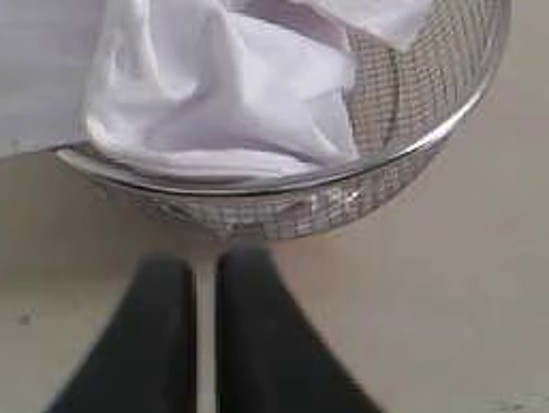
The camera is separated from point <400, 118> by 485 millimeters.
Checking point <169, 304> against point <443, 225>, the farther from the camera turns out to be point <443, 225>.
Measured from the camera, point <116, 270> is 426 millimeters away.
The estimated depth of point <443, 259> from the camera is 416 millimeters.
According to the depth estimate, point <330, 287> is 410 millimeters from the camera.
